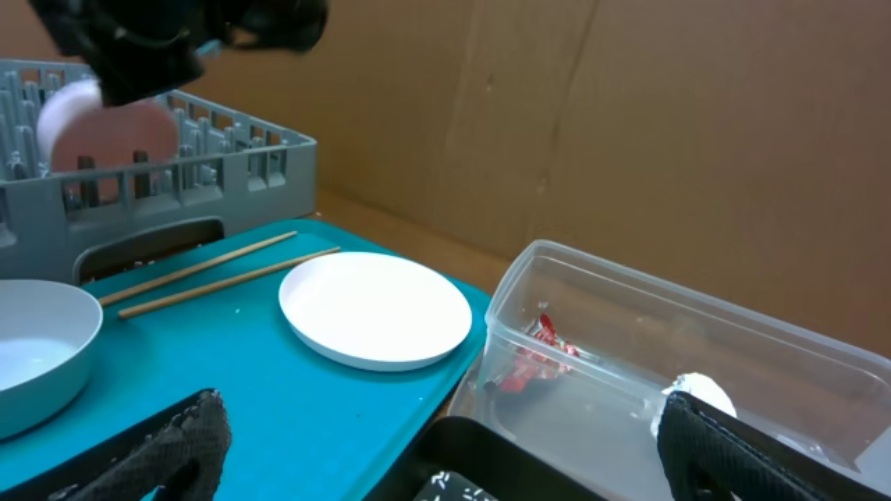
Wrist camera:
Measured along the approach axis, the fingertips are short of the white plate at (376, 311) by 31 centimetres.
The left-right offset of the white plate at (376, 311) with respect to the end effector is 7 centimetres left.
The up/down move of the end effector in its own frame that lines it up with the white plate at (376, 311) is 17 centimetres down.
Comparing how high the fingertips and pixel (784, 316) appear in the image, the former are lower.
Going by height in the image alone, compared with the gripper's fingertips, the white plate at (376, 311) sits higher.
